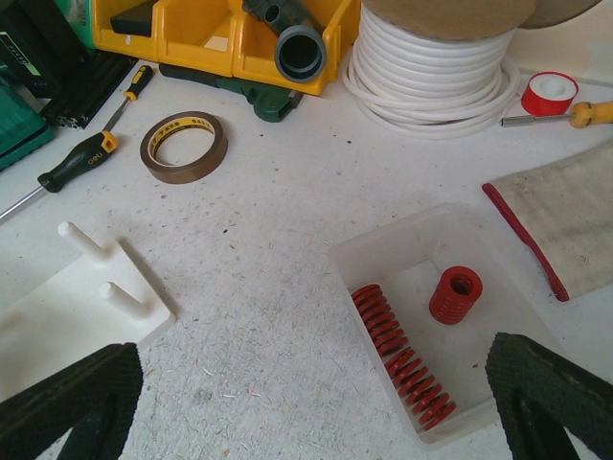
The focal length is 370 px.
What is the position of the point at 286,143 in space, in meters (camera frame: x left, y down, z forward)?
(0.020, -0.100, 0.436)

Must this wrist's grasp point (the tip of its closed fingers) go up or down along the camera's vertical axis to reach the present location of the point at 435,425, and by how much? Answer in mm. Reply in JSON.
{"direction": "down", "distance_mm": 101}

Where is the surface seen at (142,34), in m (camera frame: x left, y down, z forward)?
(0.222, -0.265, 0.505)

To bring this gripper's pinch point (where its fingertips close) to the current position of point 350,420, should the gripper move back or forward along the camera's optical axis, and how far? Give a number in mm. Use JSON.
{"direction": "forward", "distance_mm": 184}

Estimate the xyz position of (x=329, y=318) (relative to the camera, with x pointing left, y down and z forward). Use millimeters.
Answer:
(-22, 78, 322)

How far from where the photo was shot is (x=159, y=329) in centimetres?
33.1

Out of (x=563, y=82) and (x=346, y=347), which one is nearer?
(x=346, y=347)

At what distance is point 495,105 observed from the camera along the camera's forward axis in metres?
0.40

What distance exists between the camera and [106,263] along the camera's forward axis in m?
0.37

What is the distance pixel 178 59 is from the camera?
19.44 inches

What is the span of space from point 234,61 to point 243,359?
35.3cm

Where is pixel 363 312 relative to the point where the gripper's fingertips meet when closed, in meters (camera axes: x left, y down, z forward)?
(-0.046, 0.034, 0.199)

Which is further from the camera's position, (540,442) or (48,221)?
(48,221)

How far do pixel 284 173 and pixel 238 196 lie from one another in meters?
0.06

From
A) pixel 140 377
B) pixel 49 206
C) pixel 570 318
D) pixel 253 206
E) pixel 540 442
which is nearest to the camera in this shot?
pixel 540 442

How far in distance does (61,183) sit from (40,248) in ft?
0.26

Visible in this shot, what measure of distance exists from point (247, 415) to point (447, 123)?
355mm

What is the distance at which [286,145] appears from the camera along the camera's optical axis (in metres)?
0.43

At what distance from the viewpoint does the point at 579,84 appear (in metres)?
0.45

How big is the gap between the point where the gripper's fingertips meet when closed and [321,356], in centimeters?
22.3

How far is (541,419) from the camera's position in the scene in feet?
0.26

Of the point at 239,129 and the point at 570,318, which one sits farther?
the point at 239,129

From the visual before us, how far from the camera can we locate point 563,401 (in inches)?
2.62

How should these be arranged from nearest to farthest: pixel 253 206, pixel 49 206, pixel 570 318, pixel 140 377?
1. pixel 140 377
2. pixel 570 318
3. pixel 253 206
4. pixel 49 206

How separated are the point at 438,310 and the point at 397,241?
6.3 centimetres

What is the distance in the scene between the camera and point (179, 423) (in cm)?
28.9

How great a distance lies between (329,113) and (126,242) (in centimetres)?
27.5
